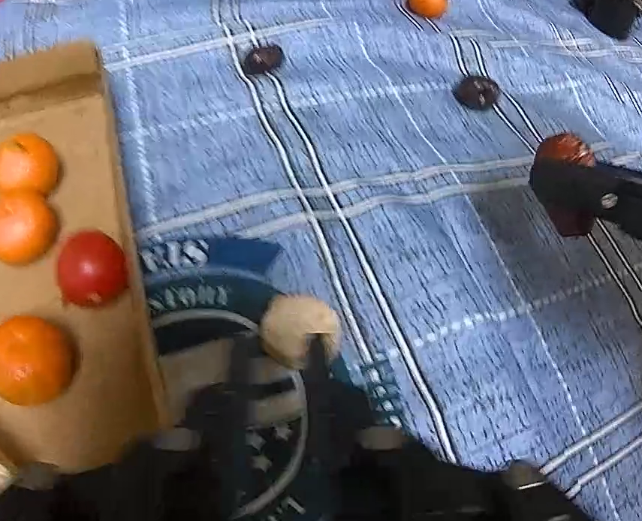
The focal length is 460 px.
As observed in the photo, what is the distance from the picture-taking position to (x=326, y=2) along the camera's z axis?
1.059 ft

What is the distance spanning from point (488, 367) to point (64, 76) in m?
0.265

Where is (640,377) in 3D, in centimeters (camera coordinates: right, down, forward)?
(16.1, 6.1, 18.6)

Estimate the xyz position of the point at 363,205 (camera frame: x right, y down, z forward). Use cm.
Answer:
(2.1, -2.6, 22.2)

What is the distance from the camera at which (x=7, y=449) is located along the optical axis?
0.133 m

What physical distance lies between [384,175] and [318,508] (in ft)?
0.528

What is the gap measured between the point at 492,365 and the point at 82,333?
168 mm

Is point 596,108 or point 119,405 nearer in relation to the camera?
point 119,405

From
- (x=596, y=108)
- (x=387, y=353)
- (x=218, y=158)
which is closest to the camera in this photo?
(x=387, y=353)

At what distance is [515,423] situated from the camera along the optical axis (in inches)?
6.63

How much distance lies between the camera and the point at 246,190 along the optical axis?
0.712ft

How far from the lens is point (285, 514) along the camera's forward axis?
0.144 meters

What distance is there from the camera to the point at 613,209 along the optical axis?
0.141 meters

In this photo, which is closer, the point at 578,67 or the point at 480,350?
the point at 480,350

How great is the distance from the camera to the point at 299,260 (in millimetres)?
200

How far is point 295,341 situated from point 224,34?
0.229m

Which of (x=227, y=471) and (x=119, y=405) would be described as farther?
(x=119, y=405)

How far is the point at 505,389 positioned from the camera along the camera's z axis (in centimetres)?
17.7

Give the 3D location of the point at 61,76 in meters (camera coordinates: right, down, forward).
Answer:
(-0.147, -0.104, 0.218)

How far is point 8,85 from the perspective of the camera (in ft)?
0.678

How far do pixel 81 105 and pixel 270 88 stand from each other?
4.53 inches

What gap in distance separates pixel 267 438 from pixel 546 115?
0.276 meters

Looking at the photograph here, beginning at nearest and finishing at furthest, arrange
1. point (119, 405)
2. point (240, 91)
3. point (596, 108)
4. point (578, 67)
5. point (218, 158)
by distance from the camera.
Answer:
point (119, 405), point (218, 158), point (240, 91), point (596, 108), point (578, 67)
